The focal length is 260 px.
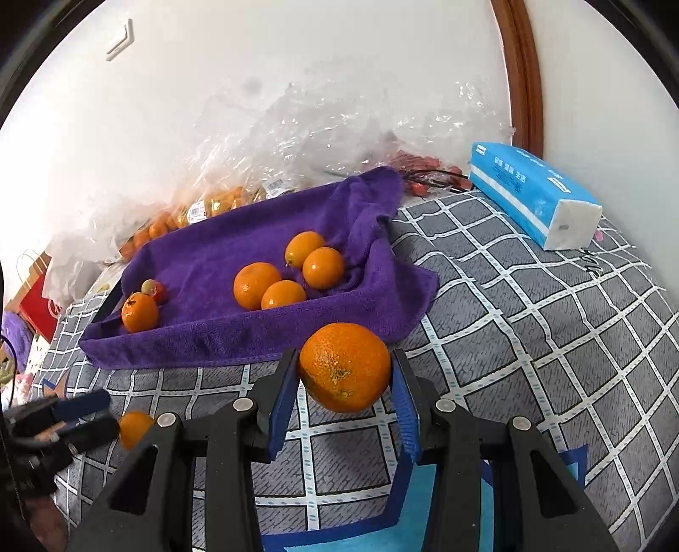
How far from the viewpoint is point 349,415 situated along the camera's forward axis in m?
0.131

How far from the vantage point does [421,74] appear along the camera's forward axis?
0.343 metres

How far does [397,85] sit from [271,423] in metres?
0.515

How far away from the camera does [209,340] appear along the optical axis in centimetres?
16.0

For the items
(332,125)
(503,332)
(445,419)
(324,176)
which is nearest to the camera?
(445,419)

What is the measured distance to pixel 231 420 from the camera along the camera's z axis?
6.7cm

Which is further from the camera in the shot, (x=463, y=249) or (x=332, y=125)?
(x=332, y=125)

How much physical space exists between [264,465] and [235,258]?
22.5 centimetres

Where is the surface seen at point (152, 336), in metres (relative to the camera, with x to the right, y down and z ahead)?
(-0.147, 0.036, 0.157)

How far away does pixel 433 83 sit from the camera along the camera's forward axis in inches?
13.95

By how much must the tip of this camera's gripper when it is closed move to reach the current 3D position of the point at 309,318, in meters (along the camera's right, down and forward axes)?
(-0.022, -0.019, 0.025)

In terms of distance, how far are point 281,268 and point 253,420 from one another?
182 millimetres

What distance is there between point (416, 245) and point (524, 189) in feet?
0.411

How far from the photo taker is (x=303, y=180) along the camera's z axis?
1.136 ft

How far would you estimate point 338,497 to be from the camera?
97 mm

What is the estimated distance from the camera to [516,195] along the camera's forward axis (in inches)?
8.18

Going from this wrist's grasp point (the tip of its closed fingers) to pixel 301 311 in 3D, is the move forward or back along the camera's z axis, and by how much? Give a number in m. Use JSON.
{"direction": "forward", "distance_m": 0.023}

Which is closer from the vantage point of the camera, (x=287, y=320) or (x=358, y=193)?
(x=287, y=320)

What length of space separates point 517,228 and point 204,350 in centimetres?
28.7

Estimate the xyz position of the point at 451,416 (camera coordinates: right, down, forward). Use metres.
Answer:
(0.033, 0.039, 0.070)

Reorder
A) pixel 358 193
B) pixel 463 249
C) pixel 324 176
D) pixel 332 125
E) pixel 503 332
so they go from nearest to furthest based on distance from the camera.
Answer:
pixel 503 332 → pixel 463 249 → pixel 358 193 → pixel 332 125 → pixel 324 176

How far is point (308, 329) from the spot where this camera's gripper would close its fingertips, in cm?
3.9

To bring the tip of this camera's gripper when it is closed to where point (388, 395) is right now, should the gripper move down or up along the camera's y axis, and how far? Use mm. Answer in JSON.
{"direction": "down", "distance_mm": 22}

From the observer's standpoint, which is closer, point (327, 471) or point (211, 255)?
point (327, 471)

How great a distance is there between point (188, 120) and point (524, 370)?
0.600 m

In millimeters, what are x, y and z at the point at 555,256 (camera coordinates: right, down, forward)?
(194, -31, 182)

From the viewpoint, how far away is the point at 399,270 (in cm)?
19.9
